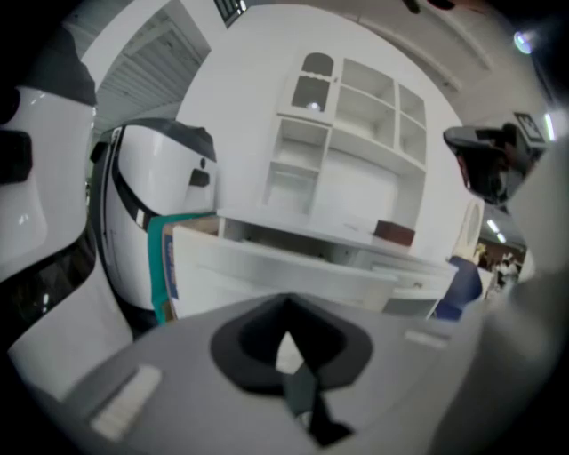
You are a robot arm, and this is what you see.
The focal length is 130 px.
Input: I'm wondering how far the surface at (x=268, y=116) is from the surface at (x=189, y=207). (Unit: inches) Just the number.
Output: 31
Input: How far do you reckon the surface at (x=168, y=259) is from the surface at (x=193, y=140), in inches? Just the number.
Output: 19
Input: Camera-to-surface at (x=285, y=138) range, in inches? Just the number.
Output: 31
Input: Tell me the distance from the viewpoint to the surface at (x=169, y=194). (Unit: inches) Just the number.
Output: 16
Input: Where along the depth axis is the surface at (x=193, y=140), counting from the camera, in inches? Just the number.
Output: 17
